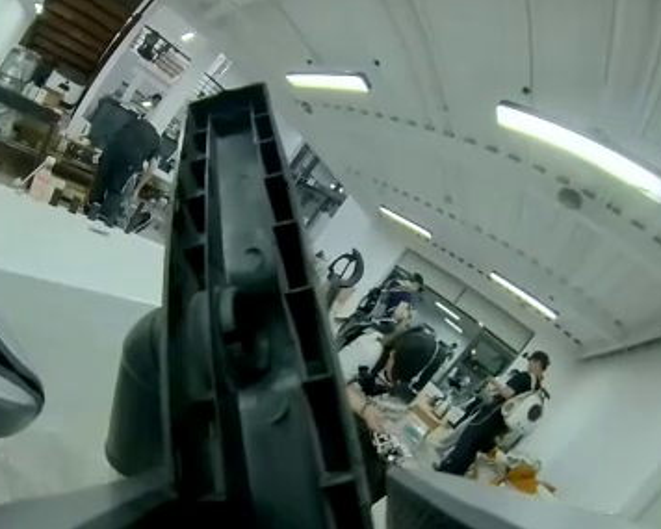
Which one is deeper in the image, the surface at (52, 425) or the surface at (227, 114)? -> Looks like the surface at (52, 425).
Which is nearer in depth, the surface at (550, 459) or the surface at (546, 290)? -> The surface at (550, 459) is closest.
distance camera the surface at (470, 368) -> I'd estimate 4.34 m.
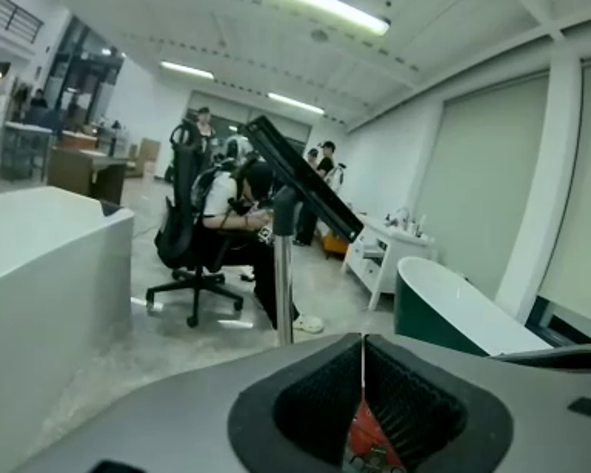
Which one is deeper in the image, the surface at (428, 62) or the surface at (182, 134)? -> Looks like the surface at (428, 62).
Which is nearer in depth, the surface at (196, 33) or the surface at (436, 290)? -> The surface at (436, 290) is closest.
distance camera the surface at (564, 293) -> I'd estimate 0.82 m.
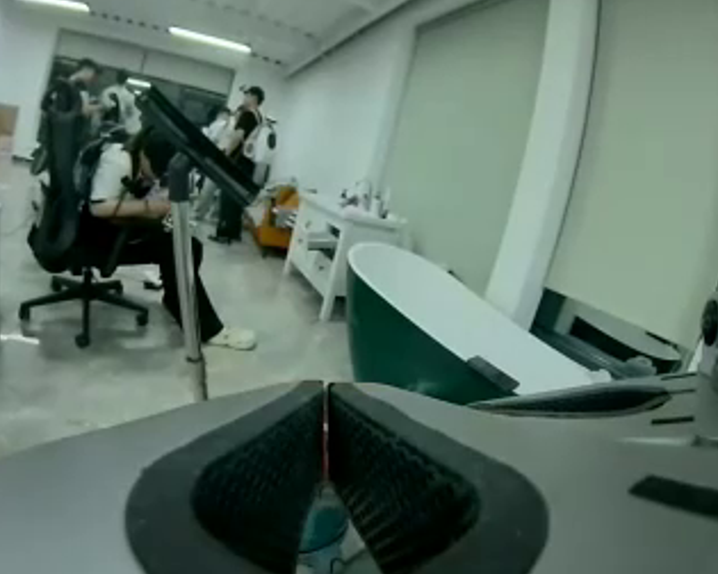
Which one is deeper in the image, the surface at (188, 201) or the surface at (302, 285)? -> Looks like the surface at (302, 285).
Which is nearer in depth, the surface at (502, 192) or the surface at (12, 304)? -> The surface at (12, 304) is closest.
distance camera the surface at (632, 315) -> I'd estimate 1.35 m.
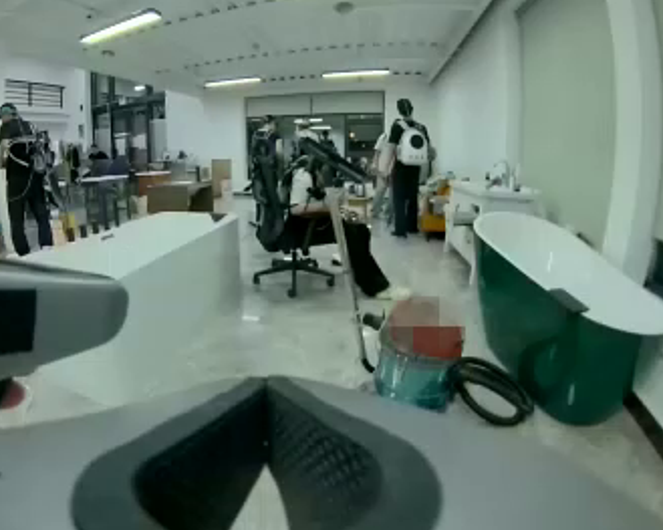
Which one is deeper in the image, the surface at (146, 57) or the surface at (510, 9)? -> Looks like the surface at (146, 57).
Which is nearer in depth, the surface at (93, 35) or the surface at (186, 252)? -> The surface at (186, 252) is closest.
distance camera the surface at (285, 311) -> I'd estimate 2.02 m.
